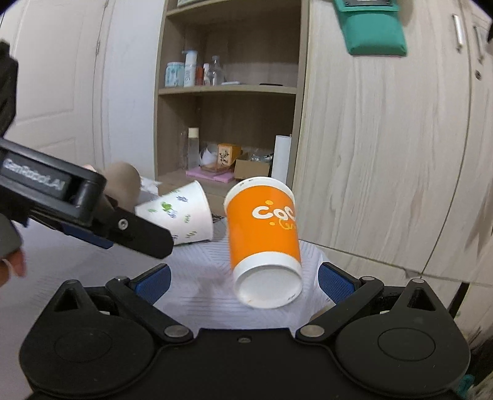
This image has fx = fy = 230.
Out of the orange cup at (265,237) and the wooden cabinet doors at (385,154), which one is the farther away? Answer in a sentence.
The wooden cabinet doors is deeper.

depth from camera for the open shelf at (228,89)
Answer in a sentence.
I'd say 22 in.

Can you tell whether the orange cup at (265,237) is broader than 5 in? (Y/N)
N

